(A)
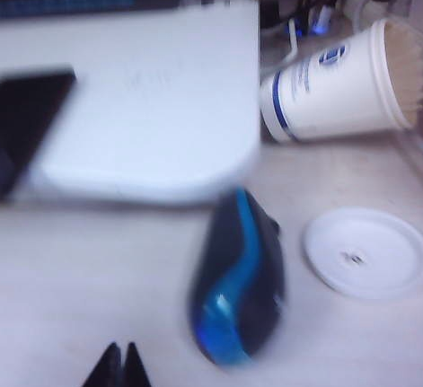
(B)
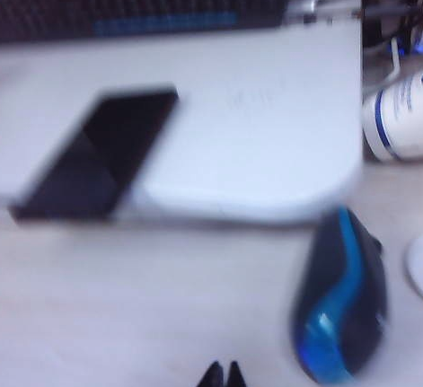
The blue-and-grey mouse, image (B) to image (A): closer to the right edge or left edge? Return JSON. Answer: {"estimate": "left edge"}
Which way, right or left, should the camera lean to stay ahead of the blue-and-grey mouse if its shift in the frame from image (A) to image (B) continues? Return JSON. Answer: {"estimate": "right"}
